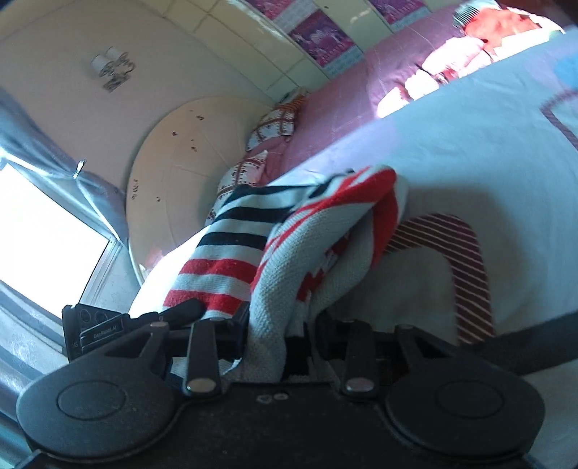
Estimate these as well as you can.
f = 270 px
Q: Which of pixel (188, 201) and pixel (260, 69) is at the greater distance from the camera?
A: pixel (260, 69)
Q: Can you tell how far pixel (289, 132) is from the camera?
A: approx. 1.6 m
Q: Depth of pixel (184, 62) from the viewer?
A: approx. 1.7 m
